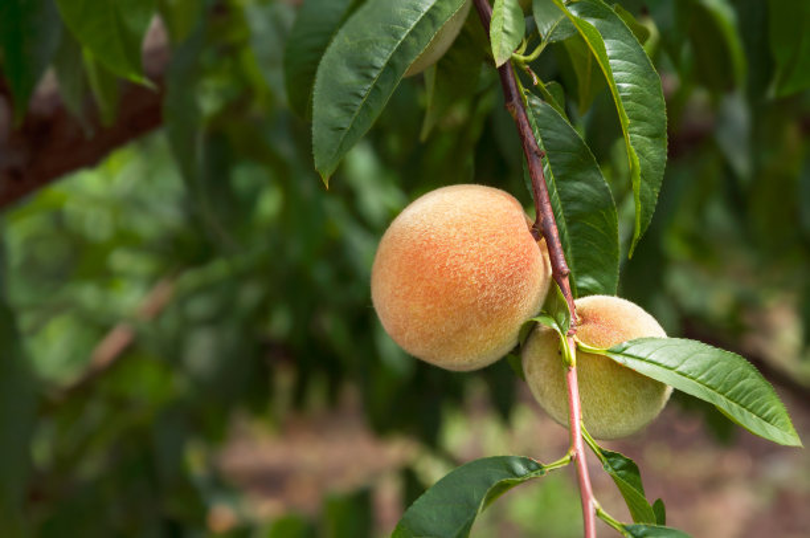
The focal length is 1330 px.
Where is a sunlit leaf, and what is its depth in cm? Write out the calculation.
Pixel: (711, 380)
Endpoints: (621, 343), (801, 441)
Span in pixels = sqrt((801 - 621)^2 + (441 - 343)^2) = 205 px
Actual span: about 6.8 cm
Depth = focal length * actual span / span in pixels = 1330 * 6.8 / 205 = 44.1 cm
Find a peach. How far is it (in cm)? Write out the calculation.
Pixel: (459, 276)
Endpoints: (424, 359), (495, 188)
Span in pixels = sqrt((495 - 424)^2 + (359 - 188)^2) = 185 px
Actual span: about 6.5 cm
Depth = focal length * actual span / span in pixels = 1330 * 6.5 / 185 = 46.7 cm
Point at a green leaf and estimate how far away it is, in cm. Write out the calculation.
Pixel: (579, 203)
Endpoints: (539, 100), (605, 293)
Span in pixels = sqrt((605 - 539)^2 + (293 - 100)^2) = 204 px
Actual span: about 7.3 cm
Depth = focal length * actual span / span in pixels = 1330 * 7.3 / 204 = 47.6 cm
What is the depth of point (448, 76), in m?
0.532
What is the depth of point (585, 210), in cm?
47.6
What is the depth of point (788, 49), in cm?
61.6
